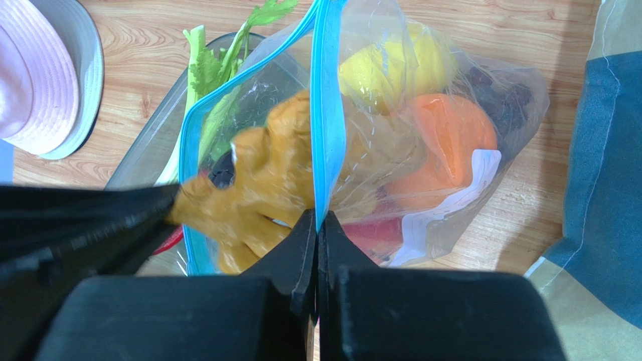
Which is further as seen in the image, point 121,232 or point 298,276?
point 121,232

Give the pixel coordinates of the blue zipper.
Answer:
[326,112]

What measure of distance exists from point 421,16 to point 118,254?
336 millimetres

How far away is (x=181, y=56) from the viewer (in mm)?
444

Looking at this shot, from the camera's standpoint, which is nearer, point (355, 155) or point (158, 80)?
point (355, 155)

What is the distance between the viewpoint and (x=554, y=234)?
0.301 meters

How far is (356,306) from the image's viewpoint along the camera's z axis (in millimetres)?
32

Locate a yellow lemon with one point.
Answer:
[399, 63]

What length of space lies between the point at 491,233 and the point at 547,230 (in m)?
0.048

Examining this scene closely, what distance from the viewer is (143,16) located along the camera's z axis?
463 mm

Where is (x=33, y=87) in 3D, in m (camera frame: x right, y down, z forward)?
(-0.400, -0.129, 0.453)

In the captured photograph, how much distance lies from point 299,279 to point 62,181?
0.658 metres

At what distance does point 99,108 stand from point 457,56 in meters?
0.523

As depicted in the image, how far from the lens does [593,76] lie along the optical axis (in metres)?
0.232

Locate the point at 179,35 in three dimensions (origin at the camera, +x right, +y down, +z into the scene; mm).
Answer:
(-189, -199, 442)

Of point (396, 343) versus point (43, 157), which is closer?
point (396, 343)

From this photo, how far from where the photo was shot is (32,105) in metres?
0.462

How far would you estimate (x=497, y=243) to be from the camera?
320mm

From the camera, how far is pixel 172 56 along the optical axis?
0.450m
